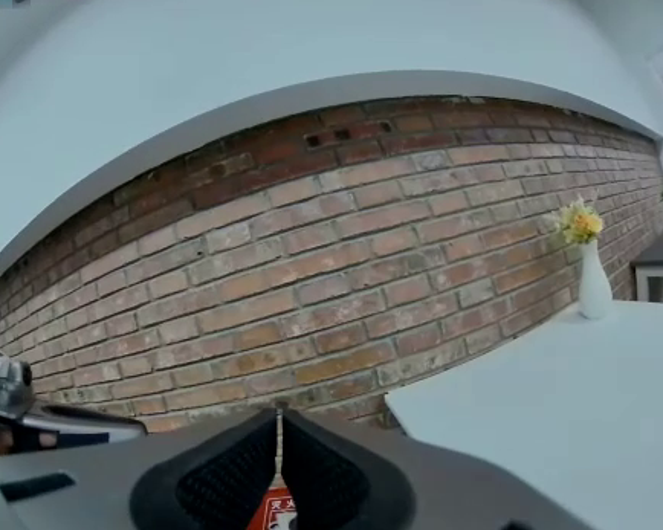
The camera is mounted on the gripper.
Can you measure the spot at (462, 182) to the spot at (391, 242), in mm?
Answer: about 277 mm
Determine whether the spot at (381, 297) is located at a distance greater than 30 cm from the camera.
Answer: yes
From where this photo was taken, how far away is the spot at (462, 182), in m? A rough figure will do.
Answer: about 0.61 m
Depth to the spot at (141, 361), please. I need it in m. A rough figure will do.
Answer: about 0.44 m
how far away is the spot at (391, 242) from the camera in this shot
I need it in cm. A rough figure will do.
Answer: about 56 cm
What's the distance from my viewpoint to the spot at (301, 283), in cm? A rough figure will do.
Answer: about 52 cm
